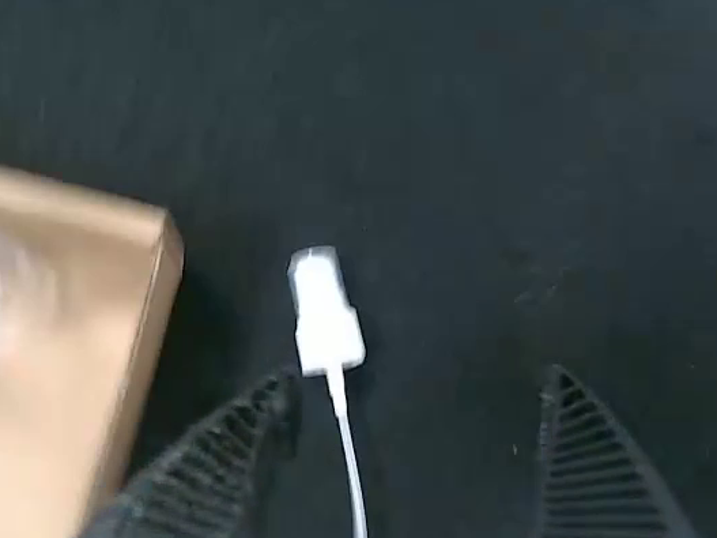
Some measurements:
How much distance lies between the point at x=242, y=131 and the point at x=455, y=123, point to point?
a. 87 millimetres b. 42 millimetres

a.

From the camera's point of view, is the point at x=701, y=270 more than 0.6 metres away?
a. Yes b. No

b.

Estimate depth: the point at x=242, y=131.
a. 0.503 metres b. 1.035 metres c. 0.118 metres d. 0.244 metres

d.

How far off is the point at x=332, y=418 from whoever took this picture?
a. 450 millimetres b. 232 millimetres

b.

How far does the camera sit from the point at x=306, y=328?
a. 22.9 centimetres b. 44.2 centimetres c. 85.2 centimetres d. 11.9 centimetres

a.

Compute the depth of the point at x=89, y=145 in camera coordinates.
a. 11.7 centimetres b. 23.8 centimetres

b.

